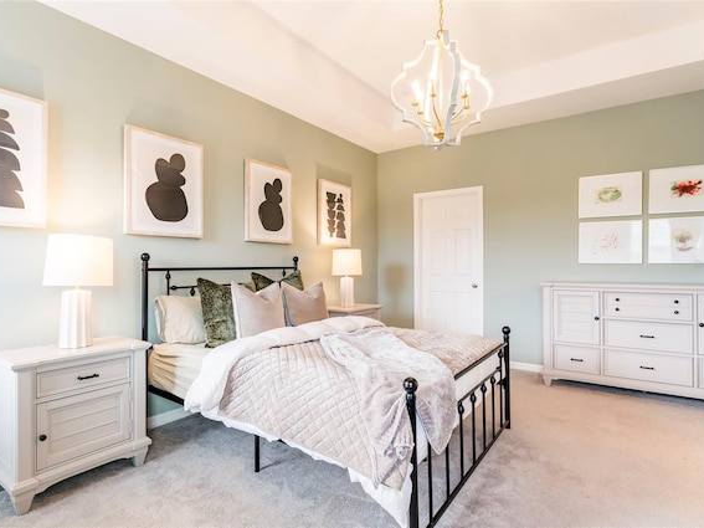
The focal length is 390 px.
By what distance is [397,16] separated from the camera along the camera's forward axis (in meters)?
2.91

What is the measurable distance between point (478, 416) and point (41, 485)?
275 centimetres

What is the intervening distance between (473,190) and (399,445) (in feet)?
12.8

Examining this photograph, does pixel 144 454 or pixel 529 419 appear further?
pixel 529 419

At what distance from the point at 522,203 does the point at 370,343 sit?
119 inches

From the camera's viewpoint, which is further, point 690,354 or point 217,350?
point 690,354

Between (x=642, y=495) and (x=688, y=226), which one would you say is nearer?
(x=642, y=495)

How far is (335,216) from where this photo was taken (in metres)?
4.70

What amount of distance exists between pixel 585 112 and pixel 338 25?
109 inches

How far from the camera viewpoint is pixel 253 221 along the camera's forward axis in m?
3.59

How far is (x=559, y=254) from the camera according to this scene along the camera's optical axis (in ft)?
13.9

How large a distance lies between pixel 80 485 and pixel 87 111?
7.32 feet

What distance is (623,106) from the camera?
3925 millimetres

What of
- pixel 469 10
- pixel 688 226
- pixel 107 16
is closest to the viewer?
pixel 107 16

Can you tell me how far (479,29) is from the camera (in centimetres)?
311

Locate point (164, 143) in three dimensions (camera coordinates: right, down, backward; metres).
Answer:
(-1.40, -0.90, -2.86)

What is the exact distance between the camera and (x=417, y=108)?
2.46 m

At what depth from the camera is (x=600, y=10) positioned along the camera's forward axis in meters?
2.91

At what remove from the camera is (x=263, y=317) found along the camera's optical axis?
8.50ft

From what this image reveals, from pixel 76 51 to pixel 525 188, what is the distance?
4268 millimetres

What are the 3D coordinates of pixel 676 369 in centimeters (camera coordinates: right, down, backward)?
(275, 90, -336)

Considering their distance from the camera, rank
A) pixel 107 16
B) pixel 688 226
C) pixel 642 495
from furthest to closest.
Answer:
pixel 688 226, pixel 107 16, pixel 642 495

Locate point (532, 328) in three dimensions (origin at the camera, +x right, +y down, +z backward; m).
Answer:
(2.01, 0.72, -4.39)
